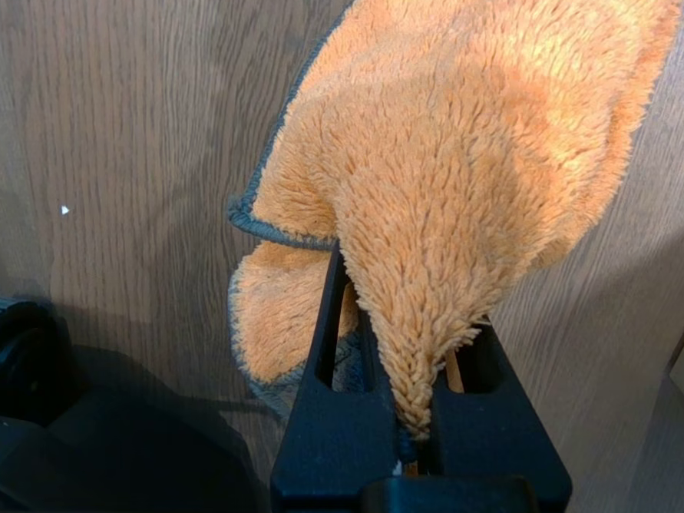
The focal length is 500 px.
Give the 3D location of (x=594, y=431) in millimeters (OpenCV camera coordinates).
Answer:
(272, 189, 522)

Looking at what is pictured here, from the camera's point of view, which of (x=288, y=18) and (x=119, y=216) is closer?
(x=288, y=18)

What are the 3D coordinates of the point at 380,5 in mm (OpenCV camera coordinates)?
(10, -70, 135)

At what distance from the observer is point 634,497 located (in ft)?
1.84

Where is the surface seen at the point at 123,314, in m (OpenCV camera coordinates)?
(-0.217, 0.057, 0.488)

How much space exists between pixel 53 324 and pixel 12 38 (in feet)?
0.85

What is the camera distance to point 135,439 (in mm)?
424

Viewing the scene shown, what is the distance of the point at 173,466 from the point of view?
0.44 meters

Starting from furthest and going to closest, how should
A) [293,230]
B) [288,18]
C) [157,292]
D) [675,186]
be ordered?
[157,292]
[675,186]
[288,18]
[293,230]

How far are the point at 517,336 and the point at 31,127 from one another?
1.555 feet

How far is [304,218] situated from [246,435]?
47.4 centimetres

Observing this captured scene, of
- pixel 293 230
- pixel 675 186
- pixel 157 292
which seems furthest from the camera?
pixel 157 292

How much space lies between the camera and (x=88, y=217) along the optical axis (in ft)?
1.46

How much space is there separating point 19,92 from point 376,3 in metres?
0.39

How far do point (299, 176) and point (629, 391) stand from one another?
1.655ft

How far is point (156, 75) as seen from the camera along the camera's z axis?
0.39m

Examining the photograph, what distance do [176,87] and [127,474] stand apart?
1.004ft

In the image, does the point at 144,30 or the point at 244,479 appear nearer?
the point at 144,30

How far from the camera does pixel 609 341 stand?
471 mm

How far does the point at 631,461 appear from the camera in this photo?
1.763 feet

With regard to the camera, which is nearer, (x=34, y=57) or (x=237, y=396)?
(x=34, y=57)

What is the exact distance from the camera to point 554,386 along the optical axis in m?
0.50

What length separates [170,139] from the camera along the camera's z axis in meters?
0.41
